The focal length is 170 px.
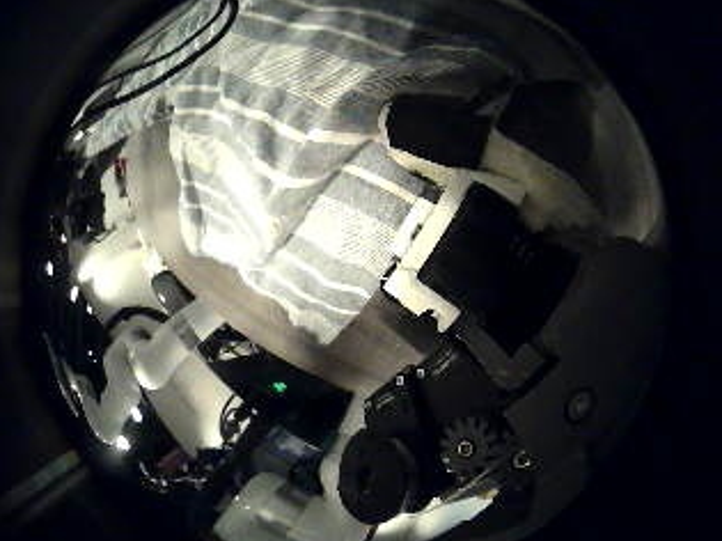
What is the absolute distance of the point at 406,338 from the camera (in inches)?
3.63

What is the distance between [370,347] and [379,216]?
0.083 meters

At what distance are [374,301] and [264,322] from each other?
119mm

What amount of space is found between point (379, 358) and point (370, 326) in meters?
0.033

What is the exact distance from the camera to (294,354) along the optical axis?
0.522ft

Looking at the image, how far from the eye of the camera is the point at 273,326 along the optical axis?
14.3 centimetres

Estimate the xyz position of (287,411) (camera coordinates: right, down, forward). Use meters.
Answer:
(-0.156, 0.309, 0.292)

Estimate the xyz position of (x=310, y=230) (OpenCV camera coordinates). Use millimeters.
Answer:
(-23, -18, 76)

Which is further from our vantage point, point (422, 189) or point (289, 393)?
point (289, 393)

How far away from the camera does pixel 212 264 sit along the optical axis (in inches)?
5.24

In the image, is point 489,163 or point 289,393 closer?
point 489,163

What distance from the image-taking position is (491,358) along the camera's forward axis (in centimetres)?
8.0

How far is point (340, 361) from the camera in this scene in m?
0.132

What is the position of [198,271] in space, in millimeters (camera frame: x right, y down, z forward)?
(-198, 3, 159)

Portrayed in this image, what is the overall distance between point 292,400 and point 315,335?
335 millimetres

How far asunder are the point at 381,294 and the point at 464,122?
0.075 metres

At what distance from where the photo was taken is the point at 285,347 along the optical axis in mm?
159

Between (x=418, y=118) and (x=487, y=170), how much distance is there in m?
0.026

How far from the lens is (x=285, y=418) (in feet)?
0.910

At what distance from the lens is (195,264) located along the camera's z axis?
152 mm
